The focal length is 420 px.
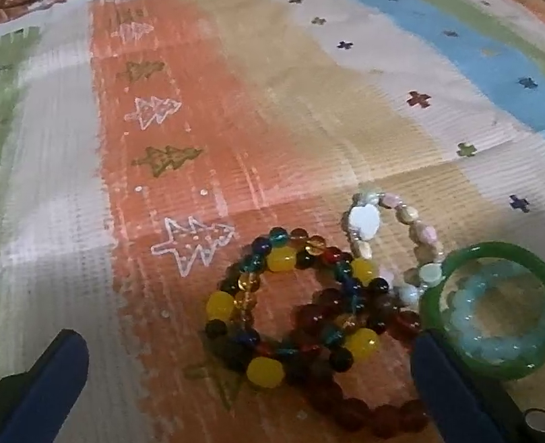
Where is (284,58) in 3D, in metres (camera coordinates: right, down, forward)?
(0.012, -0.142, 0.341)

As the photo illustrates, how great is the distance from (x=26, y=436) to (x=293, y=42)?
1.229ft

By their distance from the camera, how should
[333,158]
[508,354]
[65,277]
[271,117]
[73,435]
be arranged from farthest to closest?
[271,117] → [333,158] → [65,277] → [508,354] → [73,435]

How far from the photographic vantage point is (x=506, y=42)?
0.41m

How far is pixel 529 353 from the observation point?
16.0cm

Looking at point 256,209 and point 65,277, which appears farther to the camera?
point 256,209

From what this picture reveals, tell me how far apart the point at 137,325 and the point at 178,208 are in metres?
0.07

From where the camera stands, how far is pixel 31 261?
19.1 centimetres

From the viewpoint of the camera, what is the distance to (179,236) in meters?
0.21

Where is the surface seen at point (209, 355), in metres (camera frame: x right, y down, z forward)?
(-0.026, 0.056, 0.166)

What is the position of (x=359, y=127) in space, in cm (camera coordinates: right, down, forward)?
(6.0, -6.4, 27.5)

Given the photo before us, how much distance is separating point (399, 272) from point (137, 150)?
0.17 meters

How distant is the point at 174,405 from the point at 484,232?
7.23 inches

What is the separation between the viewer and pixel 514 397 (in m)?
0.15

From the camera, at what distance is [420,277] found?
0.19 m

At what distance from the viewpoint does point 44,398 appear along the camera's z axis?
0.253ft

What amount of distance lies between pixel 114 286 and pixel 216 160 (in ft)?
0.33

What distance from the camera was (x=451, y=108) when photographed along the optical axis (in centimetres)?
29.5

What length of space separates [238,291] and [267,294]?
1.5cm

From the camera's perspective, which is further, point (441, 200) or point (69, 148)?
point (69, 148)

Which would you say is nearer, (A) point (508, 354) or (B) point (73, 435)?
(B) point (73, 435)

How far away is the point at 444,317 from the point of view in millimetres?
180

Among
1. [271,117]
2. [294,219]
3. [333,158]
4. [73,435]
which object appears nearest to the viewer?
[73,435]
